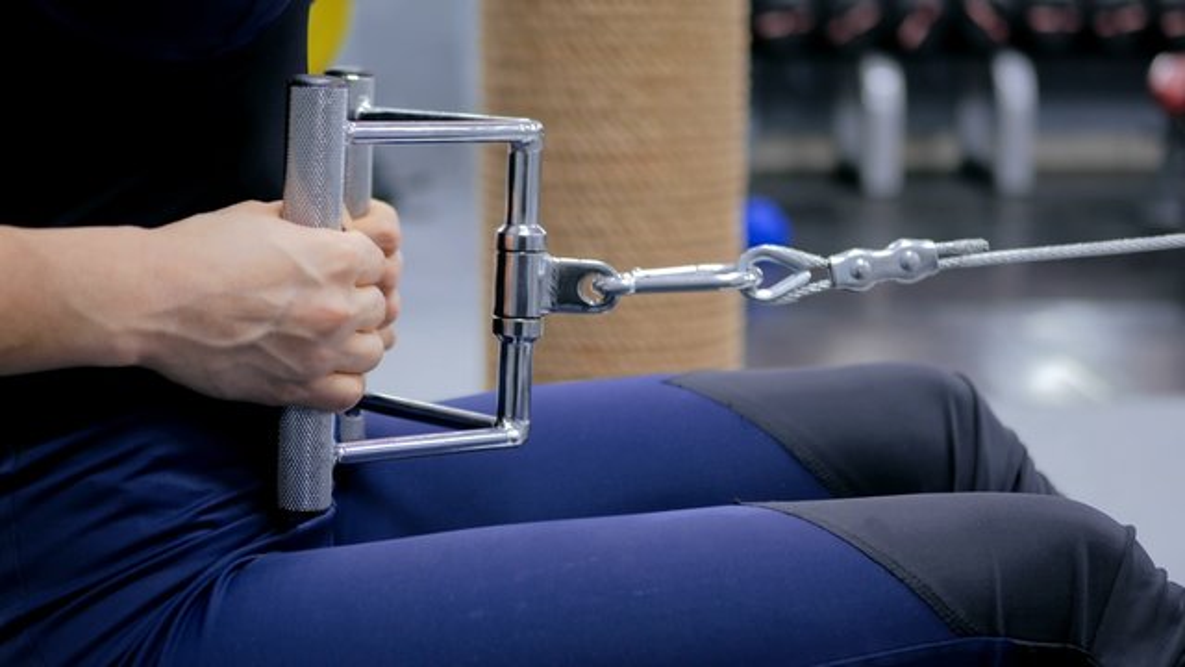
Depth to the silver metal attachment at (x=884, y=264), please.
The silver metal attachment at (x=884, y=264) sits about 109.8 centimetres away.
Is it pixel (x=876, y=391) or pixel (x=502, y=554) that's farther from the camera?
Pixel (x=876, y=391) is the more distant one.
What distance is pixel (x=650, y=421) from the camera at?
Maybe 118.0 centimetres.
